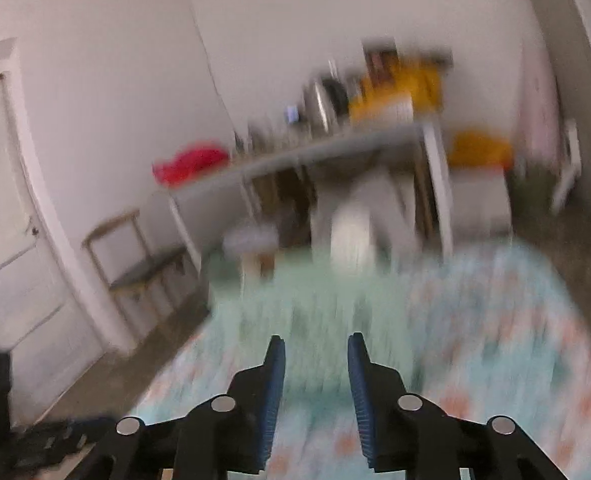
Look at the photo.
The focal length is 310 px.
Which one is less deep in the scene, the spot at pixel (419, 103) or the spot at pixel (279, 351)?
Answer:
spot at pixel (279, 351)
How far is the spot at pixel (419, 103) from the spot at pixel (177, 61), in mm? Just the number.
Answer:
2095
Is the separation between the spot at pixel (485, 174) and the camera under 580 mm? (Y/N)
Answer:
N
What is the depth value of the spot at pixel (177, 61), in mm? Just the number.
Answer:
2021
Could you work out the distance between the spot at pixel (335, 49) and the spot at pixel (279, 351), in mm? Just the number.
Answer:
2217
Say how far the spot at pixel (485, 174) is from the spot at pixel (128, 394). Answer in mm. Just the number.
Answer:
2117
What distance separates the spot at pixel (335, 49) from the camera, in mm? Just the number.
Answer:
1833
